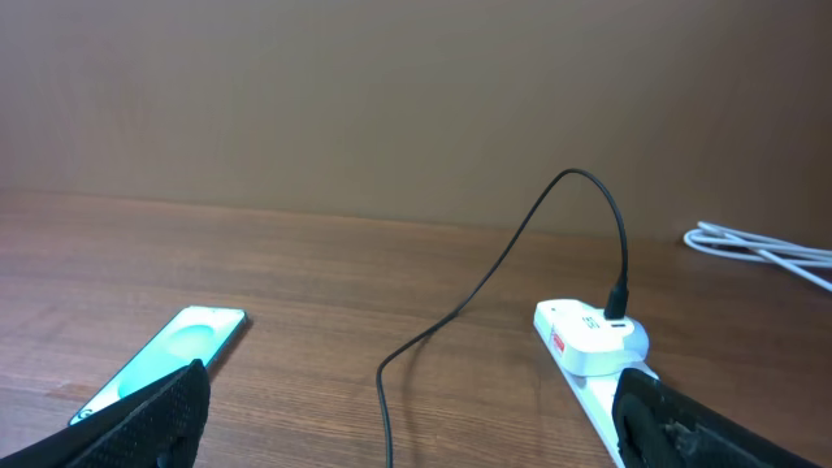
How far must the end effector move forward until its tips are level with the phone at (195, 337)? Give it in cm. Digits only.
22.9
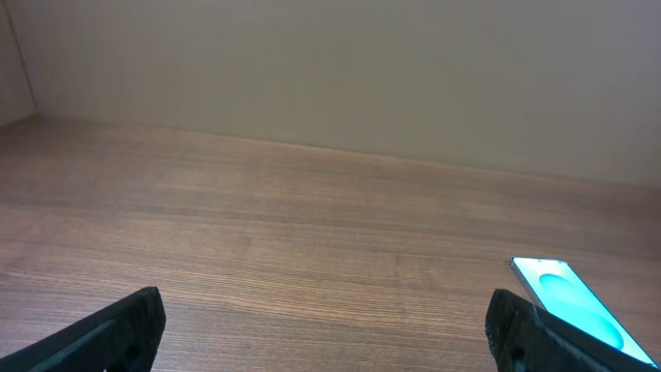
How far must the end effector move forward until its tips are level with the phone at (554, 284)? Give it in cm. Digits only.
20.5
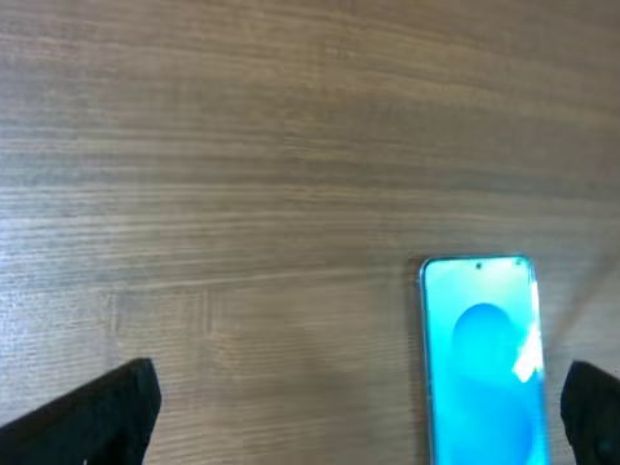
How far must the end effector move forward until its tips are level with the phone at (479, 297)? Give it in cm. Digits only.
11.9
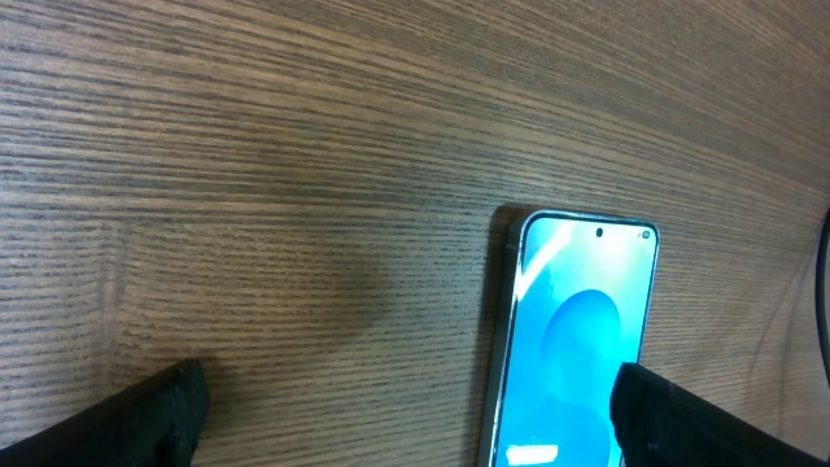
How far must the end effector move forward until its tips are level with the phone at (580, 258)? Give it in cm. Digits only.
5.7
